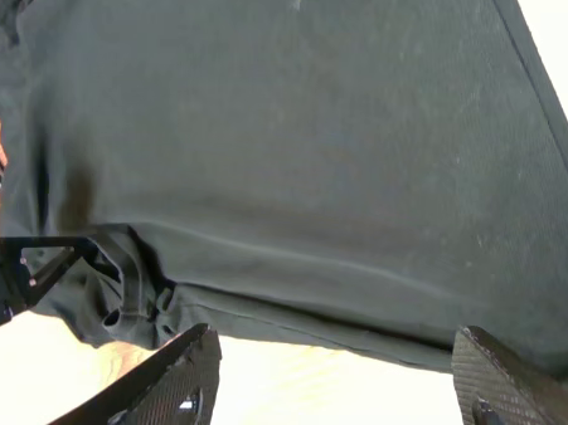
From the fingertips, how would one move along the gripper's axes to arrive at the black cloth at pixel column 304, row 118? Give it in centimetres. 2.2 cm left, then 0.5 cm up, then 19.8 cm forward
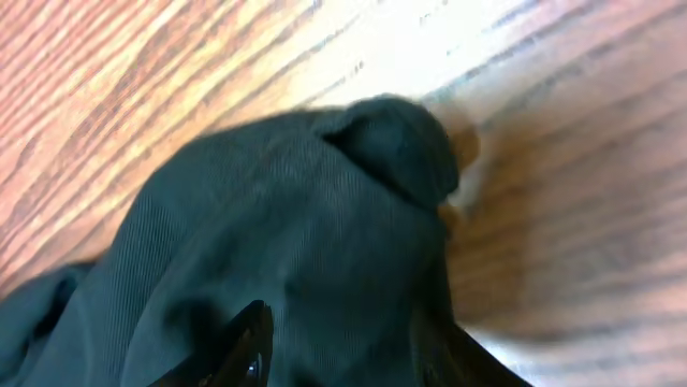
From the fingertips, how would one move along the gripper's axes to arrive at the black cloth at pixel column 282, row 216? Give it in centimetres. 1.6 cm left, then 2.4 cm up, then 1.5 cm forward
